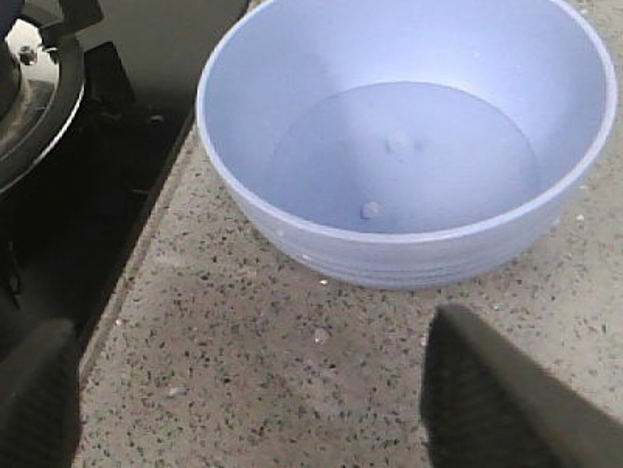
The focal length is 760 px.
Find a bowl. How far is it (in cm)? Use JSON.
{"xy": [406, 115], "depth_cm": 34.5}
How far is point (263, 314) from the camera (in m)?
0.303
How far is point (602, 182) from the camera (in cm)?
32.0
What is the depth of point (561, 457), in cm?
7.3
